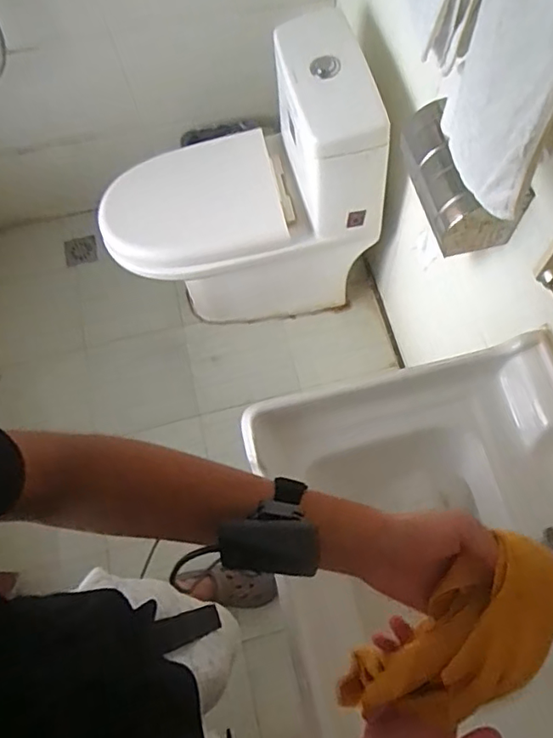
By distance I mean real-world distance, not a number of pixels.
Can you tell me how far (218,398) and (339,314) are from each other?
445 mm

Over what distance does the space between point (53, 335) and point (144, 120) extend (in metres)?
0.705

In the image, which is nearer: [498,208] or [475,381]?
[498,208]

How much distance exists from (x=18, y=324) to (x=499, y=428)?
1.481m

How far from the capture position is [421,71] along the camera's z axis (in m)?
1.306

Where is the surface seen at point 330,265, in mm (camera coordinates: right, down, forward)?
(154, -286, 1498)

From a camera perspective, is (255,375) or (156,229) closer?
(156,229)

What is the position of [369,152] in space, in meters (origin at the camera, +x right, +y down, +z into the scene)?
(0.191, -0.436, 1.088)

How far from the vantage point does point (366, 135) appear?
3.403ft

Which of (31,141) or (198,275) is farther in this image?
(31,141)

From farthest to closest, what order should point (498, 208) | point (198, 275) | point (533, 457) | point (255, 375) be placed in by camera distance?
point (255, 375)
point (198, 275)
point (533, 457)
point (498, 208)

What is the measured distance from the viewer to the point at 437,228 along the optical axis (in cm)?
81.5

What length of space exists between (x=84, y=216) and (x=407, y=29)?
1167mm

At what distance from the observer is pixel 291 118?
116.1 centimetres

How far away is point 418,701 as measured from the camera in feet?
1.413

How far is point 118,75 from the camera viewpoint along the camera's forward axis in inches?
59.74

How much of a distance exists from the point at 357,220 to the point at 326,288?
0.341 m

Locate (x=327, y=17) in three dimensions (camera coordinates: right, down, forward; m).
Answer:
(0.108, -0.722, 1.113)

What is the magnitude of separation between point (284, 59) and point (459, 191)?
57.4cm

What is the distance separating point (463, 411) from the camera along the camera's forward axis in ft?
2.664

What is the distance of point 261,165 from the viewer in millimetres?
1344

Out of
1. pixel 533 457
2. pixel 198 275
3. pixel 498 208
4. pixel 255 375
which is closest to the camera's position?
pixel 498 208

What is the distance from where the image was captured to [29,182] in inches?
69.20
